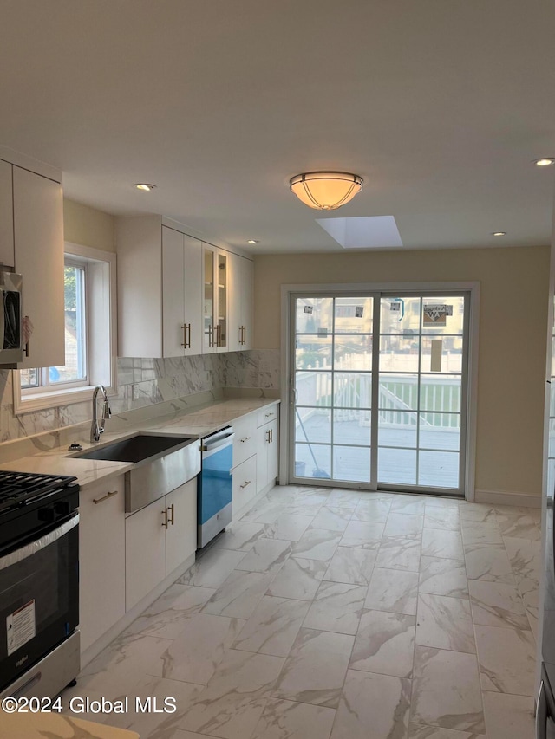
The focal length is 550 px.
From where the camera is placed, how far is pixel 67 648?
90.6 inches

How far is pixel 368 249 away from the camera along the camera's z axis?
4988 millimetres

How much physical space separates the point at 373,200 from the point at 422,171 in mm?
629

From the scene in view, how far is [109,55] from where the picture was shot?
1565mm

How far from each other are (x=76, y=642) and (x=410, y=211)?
3.02 meters

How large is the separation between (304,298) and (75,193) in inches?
108

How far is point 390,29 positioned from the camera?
1.41 meters

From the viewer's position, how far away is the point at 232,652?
8.71 feet

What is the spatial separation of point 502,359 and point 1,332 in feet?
13.5

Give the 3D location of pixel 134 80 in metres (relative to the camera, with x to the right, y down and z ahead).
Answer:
(-0.45, -0.91, 1.71)

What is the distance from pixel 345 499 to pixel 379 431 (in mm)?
753

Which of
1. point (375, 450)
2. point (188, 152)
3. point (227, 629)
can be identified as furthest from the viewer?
point (375, 450)

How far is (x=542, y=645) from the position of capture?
1.85 m

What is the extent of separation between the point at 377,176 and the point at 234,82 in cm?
119

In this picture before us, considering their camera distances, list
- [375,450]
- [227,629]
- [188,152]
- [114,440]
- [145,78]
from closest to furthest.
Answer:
[145,78] → [188,152] → [227,629] → [114,440] → [375,450]

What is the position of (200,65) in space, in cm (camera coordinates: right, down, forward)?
(-23, -90, 161)

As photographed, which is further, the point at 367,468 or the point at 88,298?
the point at 367,468

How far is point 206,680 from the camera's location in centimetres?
245

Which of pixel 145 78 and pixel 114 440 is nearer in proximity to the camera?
pixel 145 78

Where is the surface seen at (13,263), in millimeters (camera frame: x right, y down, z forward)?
(-1193, -478, 2463)

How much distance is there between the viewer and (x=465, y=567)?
365cm

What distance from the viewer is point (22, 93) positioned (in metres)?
1.83

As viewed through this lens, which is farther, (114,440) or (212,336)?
(212,336)
